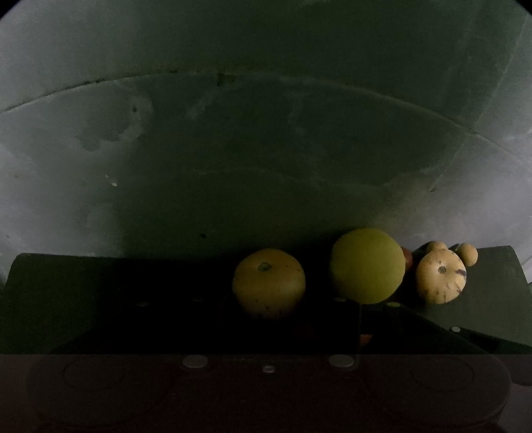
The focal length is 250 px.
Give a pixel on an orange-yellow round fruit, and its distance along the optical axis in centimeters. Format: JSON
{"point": [269, 282], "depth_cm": 13}

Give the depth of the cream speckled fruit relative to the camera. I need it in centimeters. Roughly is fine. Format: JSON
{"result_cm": 17}

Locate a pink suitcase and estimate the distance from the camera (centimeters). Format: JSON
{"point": null, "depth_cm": null}

